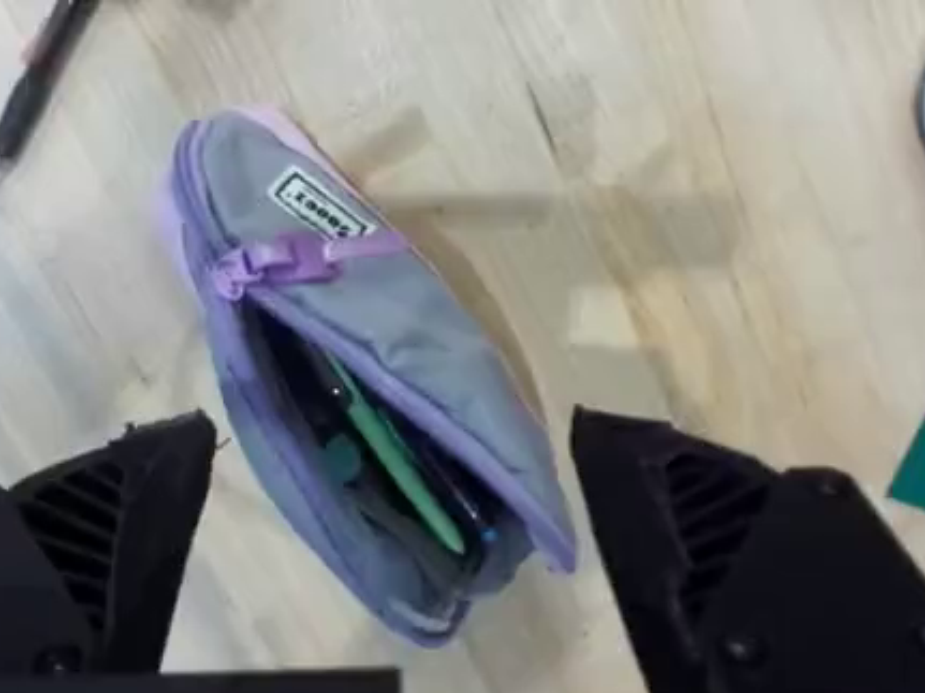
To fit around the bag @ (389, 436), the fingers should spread 9.5 centimetres.
